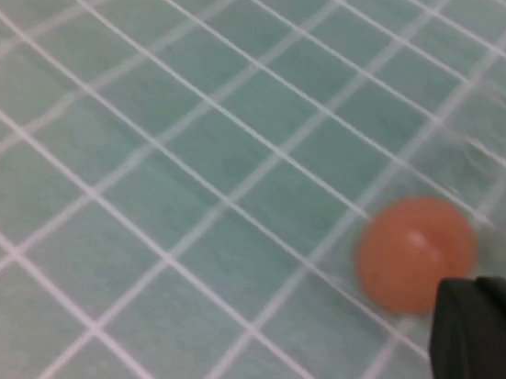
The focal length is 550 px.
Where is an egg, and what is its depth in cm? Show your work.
Pixel: (416, 252)
Endpoints: (368, 296), (459, 210)
Span in pixels = sqrt((459 - 368)^2 + (296 - 210)^2) = 125 px
True span ≈ 5.5 cm
Distance = focal length * true span / span in pixels = 550 * 5.5 / 125 = 24.2 cm
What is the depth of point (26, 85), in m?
0.28
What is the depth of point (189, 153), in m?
0.27
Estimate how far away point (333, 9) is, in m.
0.34
